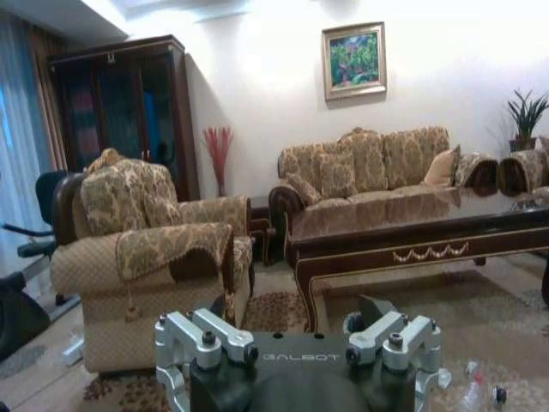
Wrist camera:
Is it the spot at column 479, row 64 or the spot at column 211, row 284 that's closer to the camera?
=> The spot at column 211, row 284
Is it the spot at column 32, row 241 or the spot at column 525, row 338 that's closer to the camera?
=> The spot at column 525, row 338
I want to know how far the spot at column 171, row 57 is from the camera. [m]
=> Approx. 3.19 m
